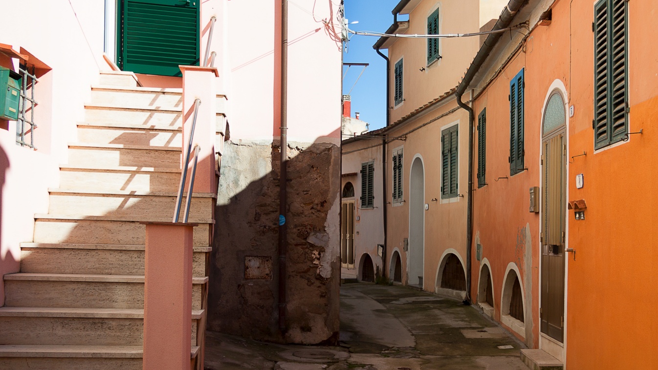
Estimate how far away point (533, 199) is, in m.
8.59
